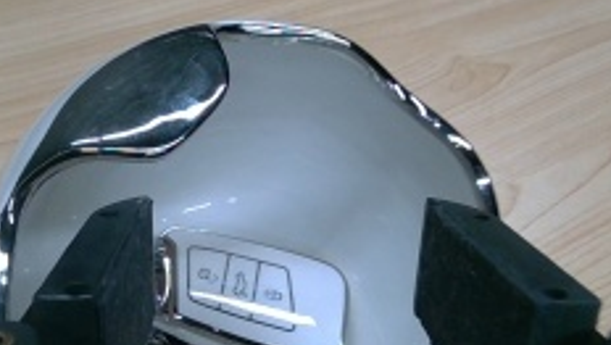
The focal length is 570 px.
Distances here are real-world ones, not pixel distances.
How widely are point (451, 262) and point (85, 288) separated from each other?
0.057m

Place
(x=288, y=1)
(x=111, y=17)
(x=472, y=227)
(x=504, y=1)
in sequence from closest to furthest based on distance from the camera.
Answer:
(x=472, y=227) → (x=111, y=17) → (x=288, y=1) → (x=504, y=1)

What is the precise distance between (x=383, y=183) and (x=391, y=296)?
0.120ft

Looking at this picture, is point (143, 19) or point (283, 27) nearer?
point (283, 27)

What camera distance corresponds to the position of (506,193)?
0.267m

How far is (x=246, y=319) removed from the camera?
0.174 m

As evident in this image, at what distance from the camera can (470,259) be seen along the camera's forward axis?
0.089m

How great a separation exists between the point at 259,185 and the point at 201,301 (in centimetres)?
4.2

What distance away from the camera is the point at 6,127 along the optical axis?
249 millimetres

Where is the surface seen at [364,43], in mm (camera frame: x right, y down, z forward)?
(30, -67, 312)

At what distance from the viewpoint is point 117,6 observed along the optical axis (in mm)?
304

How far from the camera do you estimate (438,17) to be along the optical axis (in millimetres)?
332

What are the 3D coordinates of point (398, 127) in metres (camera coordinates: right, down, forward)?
(0.026, -0.012, 0.168)

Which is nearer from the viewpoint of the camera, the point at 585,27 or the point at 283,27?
the point at 283,27

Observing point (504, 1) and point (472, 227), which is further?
point (504, 1)

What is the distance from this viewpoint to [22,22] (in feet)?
0.946

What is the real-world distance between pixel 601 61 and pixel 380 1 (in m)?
0.120

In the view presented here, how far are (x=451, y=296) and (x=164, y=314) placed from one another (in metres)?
0.104

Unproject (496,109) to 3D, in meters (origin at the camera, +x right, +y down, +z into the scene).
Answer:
(0.092, -0.030, 0.297)

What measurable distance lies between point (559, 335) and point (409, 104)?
9.7 cm

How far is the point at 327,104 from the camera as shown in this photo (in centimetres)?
17.0

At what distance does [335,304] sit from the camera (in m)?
0.187

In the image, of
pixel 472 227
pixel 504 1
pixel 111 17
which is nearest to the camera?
pixel 472 227
